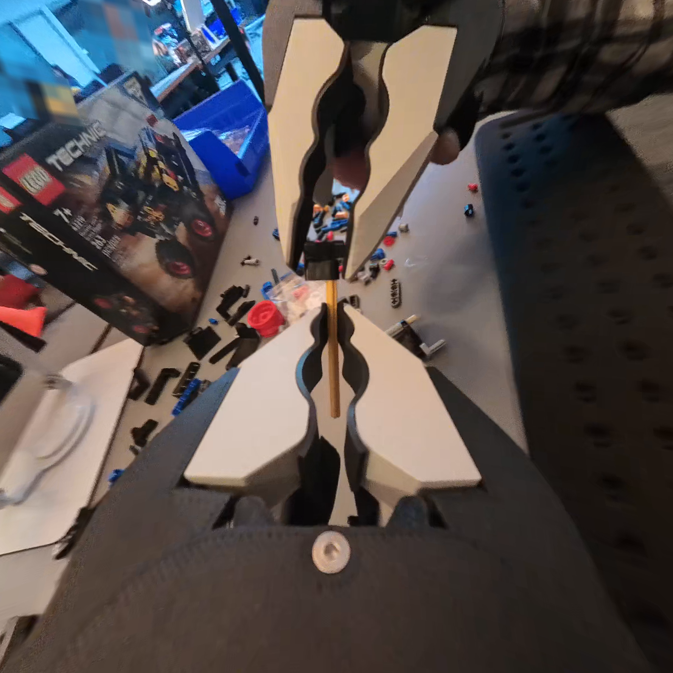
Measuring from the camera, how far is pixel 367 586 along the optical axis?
0.147 ft

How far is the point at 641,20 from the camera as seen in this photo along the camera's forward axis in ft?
0.589

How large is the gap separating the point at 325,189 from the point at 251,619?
17.5cm

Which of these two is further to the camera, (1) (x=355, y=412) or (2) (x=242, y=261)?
(2) (x=242, y=261)

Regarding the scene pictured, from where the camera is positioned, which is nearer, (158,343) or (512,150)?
(512,150)

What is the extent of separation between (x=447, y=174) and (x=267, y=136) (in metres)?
0.408

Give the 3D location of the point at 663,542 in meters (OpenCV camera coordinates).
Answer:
(0.122, 0.077, 0.114)

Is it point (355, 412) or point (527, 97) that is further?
point (527, 97)

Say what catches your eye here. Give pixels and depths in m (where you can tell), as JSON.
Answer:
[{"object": "small black connector", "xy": [322, 262], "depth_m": 0.126}, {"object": "red wheel hub", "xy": [263, 317], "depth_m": 0.295}, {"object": "grey table", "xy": [442, 291], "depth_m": 0.244}, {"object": "dark perforated mat", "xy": [599, 331], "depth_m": 0.164}, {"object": "yellow axle", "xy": [333, 350], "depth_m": 0.137}, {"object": "blue bin", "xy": [226, 142]}]

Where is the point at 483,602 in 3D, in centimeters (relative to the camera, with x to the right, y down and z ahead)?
(2.1, 3.8, 4.3)

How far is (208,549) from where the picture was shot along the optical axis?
0.049m

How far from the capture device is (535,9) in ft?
0.574

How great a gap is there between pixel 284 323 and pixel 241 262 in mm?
145

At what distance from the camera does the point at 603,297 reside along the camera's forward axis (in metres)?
0.172

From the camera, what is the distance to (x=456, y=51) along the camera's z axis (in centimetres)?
11.8

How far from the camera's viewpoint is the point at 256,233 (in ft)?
1.395

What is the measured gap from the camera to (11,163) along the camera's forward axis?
22.6 cm

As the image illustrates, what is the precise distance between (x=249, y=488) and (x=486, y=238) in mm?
266
